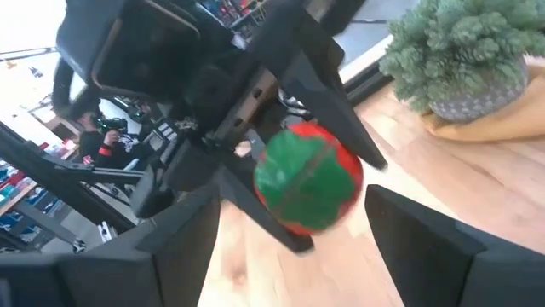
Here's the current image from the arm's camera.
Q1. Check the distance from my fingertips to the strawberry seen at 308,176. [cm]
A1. 1.3 cm

